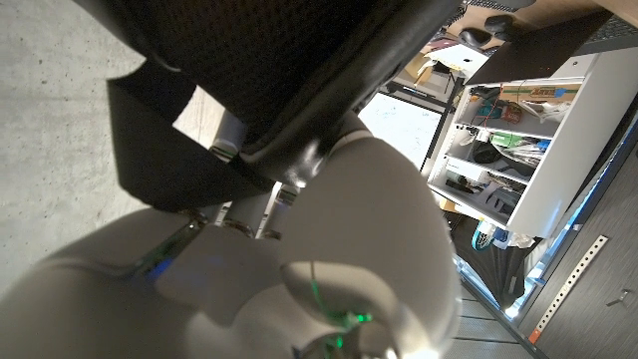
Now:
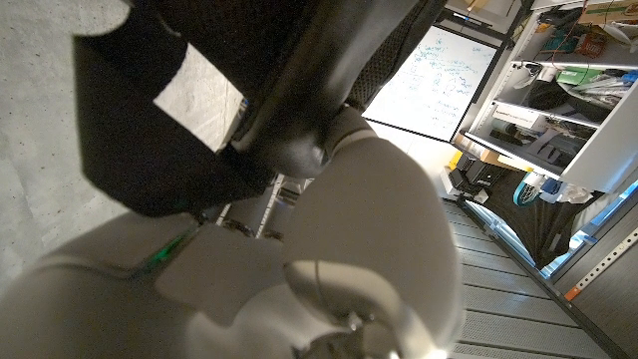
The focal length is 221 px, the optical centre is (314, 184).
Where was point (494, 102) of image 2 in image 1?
[445, 156]
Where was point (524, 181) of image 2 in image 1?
[478, 230]
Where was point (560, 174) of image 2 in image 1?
[506, 222]
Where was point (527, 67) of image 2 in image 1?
[467, 129]
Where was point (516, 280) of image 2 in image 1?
[486, 325]
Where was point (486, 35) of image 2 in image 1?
[432, 103]
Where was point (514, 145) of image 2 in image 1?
[467, 192]
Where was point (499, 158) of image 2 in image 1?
[456, 206]
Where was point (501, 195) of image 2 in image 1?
[462, 240]
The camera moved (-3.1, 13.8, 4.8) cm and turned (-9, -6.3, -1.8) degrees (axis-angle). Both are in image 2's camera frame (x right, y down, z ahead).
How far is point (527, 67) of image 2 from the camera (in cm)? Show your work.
Match in image 1: (467, 129)
Lens distortion: small, but non-square pixels can throw off triangulation
Depth ≈ 191.9 cm
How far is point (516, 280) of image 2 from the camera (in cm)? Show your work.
Match in image 1: (486, 325)
Lens distortion: small, but non-square pixels can throw off triangulation
Depth ≈ 186.5 cm
